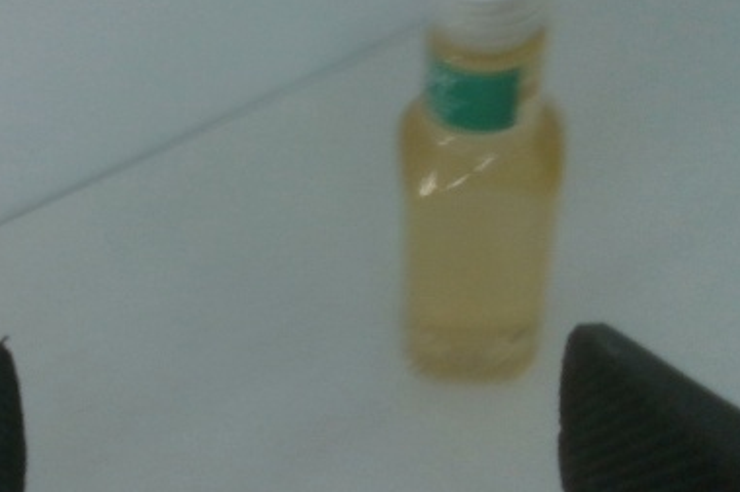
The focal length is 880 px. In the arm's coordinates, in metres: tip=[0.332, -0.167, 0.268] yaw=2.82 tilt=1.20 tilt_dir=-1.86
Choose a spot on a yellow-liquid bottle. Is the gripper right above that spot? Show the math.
Yellow-liquid bottle: at (479, 182)
Where the gripper would land: below the image
Offset right in the image ~ 0.062 m
Offset up in the image ~ 0.167 m
Image right, in the arm's axes = (cos(yaw), sin(yaw)) = (cos(2.82), sin(2.82)) = (-0.949, 0.316)
Image up, in the arm's axes = (-sin(yaw), cos(yaw)) = (-0.316, -0.949)
Move = offset right * image right + offset up * image up = 0.062 * (-0.949, 0.316) + 0.167 * (-0.316, -0.949) = (-0.112, -0.139) m
Goal = tip + move = (0.332, -0.167) + (-0.112, -0.139) = (0.220, -0.306) m
Distance to move = sqrt((-0.112)**2 + (-0.139)**2) = 0.179 m
Lined up (within 0.02 m)? 0.179 >= 0.02, so no
